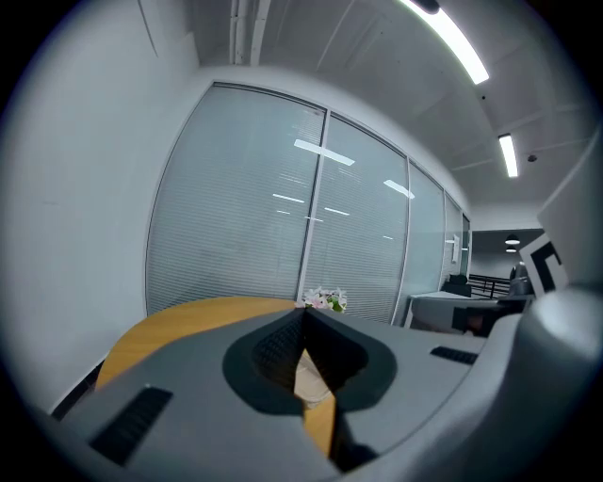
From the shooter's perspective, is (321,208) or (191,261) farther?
(321,208)

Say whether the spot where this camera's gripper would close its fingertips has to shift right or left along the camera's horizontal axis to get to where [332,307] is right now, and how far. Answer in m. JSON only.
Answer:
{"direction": "right", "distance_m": 0.104}

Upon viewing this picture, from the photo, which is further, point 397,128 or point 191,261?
point 397,128

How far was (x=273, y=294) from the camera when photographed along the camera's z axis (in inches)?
36.05

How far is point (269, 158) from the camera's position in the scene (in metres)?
0.882

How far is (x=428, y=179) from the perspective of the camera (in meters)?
1.503

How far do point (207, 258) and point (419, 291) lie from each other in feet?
7.395

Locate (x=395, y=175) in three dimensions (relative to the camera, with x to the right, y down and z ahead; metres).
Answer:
(0.969, -0.699, 1.261)

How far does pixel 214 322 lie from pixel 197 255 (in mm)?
489

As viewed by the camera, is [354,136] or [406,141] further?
[406,141]

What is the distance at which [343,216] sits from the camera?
42.20 inches

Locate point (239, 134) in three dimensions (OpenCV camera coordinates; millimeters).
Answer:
(-440, -755, 805)

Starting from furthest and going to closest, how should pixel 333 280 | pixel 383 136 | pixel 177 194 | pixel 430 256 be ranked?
pixel 430 256 > pixel 383 136 > pixel 333 280 > pixel 177 194

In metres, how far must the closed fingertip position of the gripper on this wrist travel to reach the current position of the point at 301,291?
0.897

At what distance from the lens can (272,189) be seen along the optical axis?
89.9 cm

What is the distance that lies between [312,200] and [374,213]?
59.7cm

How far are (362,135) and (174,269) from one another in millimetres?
1883

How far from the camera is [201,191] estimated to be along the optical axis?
29.67 inches

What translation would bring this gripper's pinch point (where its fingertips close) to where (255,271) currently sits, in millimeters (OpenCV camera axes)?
(-311, 139, 769)

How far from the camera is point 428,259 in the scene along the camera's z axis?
1502 millimetres

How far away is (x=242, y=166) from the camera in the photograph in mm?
828

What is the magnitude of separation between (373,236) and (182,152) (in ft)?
5.264

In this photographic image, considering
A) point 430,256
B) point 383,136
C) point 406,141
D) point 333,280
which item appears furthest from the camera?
point 430,256

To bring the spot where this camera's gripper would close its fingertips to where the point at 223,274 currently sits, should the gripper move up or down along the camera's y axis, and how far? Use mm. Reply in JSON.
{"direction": "down", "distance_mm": 151}

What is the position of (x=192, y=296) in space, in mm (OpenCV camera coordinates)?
(-704, 348, 744)

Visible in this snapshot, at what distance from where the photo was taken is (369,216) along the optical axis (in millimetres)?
1153

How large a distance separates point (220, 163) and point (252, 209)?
38.0 cm
